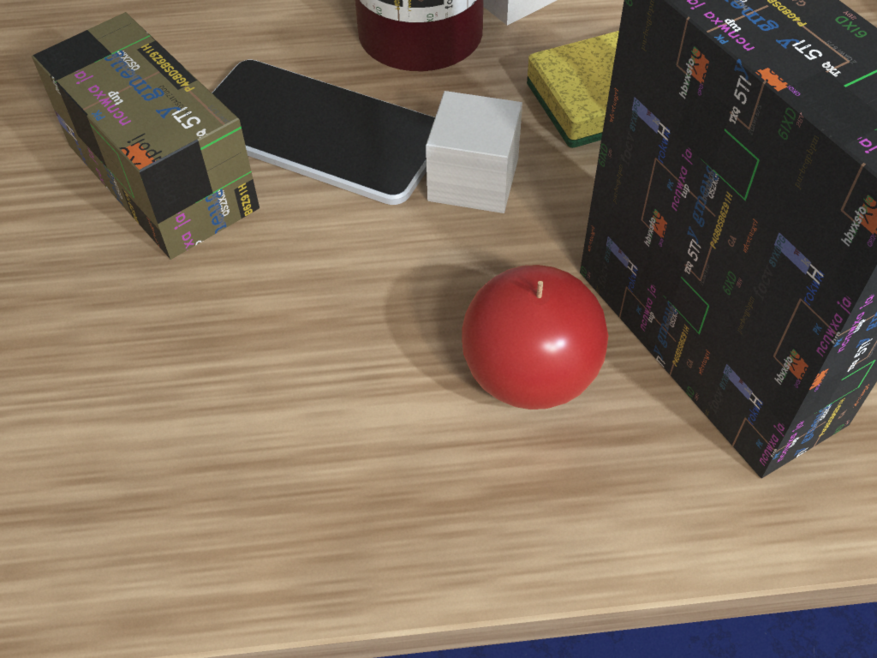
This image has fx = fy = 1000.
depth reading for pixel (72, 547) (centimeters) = 47.8
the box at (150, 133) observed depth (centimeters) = 54.0
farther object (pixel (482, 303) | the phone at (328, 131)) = phone at (328, 131)
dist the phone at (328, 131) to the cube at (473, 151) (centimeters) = 11.4
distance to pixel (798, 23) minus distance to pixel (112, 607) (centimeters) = -7.1
